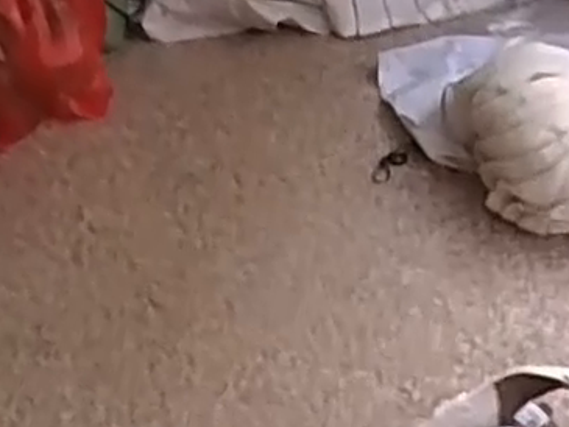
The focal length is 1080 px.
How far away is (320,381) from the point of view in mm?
1156

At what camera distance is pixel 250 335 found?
1.233m

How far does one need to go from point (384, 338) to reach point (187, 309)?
248mm

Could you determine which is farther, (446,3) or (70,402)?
(446,3)

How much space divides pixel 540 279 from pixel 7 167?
0.824 m

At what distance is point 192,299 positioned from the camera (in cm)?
130.4

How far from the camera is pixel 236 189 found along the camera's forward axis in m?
1.478

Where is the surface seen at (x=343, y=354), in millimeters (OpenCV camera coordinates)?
(65, 155, 1187)

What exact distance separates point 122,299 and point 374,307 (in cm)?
31.4

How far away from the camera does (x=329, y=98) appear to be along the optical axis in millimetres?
1623

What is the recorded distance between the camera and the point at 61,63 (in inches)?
65.32

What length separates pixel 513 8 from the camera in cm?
174.6

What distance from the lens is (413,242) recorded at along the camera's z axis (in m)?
1.321

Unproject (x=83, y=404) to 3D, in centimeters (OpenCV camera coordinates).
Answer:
(-21.9, 20.8, 118.6)

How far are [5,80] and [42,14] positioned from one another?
115mm

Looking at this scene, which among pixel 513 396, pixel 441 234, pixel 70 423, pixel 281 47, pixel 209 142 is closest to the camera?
pixel 513 396

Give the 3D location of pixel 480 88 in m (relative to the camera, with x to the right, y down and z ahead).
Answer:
(0.238, -0.152, 1.298)

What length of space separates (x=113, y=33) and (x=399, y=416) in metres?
0.995

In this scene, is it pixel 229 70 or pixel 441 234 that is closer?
pixel 441 234

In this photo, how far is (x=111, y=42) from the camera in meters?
1.813

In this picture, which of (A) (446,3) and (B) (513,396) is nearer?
(B) (513,396)

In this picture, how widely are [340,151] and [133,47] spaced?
493 millimetres

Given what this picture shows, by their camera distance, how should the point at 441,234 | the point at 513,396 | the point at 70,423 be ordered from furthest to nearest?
the point at 441,234, the point at 70,423, the point at 513,396
